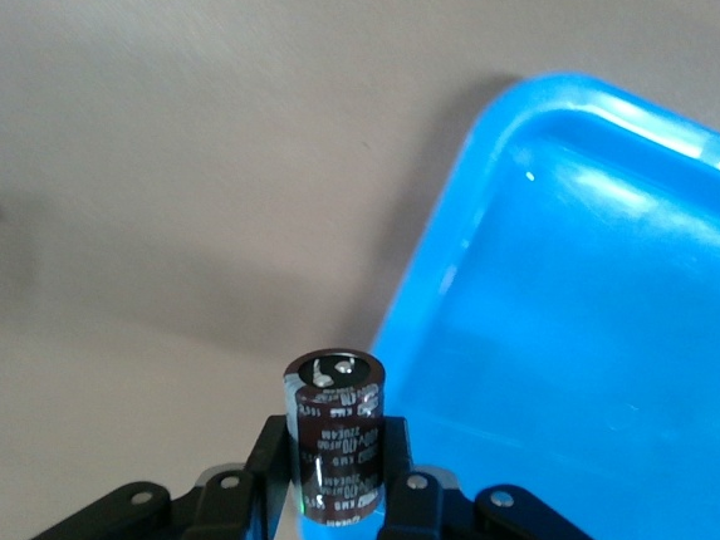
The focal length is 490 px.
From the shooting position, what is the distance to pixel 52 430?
270 mm

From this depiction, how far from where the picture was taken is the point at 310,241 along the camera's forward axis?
23.2cm

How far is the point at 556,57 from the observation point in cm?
20.3

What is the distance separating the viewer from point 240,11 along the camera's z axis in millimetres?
206

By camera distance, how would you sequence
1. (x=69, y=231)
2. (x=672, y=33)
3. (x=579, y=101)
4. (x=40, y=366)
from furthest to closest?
(x=40, y=366) → (x=69, y=231) → (x=672, y=33) → (x=579, y=101)

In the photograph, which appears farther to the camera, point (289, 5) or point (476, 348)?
point (476, 348)

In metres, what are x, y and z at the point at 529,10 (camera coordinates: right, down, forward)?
(0.070, -0.106, 0.199)

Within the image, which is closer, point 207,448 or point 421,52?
point 421,52

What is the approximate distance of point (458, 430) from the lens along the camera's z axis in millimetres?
253

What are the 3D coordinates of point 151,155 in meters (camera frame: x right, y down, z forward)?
(-0.096, -0.053, 0.225)

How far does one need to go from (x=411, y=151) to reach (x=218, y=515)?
16.5 cm

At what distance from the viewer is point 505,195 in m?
0.218

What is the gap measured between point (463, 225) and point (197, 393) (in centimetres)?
16.6

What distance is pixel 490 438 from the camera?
0.831 ft

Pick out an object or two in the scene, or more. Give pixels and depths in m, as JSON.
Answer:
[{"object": "electrolytic capacitor", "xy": [333, 416], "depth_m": 0.136}]

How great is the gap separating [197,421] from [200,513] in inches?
6.74

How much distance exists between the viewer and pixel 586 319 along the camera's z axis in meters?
0.232

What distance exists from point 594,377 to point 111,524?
0.723ft
